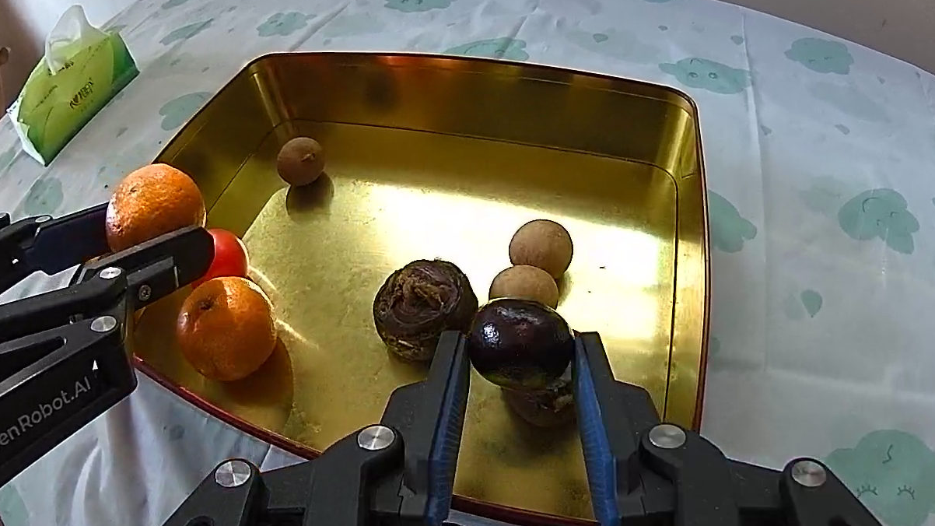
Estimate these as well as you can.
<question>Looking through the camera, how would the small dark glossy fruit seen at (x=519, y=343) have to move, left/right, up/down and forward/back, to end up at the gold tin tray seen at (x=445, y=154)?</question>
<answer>Left by 1.5 inches; up by 2.5 inches; forward by 5.3 inches.</answer>
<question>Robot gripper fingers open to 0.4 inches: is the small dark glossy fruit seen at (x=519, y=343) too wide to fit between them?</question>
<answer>Yep.</answer>
